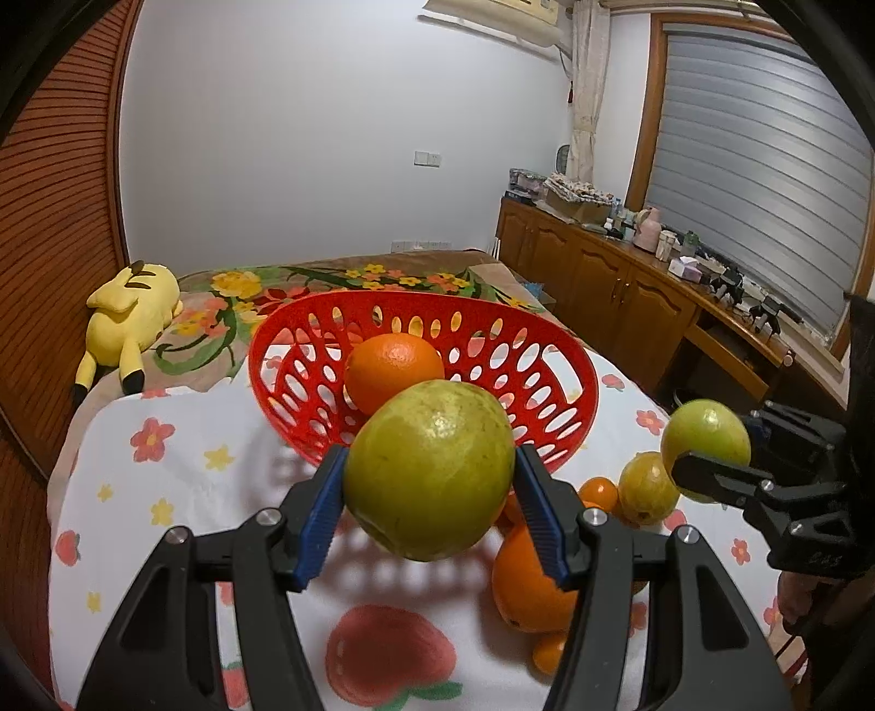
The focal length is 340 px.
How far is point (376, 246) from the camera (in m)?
2.078
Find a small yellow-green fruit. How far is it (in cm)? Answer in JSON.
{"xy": [647, 487], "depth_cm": 21.3}
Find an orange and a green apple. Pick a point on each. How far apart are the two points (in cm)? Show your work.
Orange: at (393, 366), depth ≈ 25.7 cm
Green apple: at (706, 438), depth ≈ 11.5 cm
Offset across the image ≈ 16.1 cm
Depth offset = 25.7 − 11.5 = 14.2 cm
Total distance = √(offset across the image² + depth offset²) = √(16.1² + 14.2²) = 21.5 cm
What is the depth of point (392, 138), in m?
1.665
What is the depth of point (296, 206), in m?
1.713
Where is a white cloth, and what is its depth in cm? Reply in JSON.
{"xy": [180, 493], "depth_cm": 19.8}
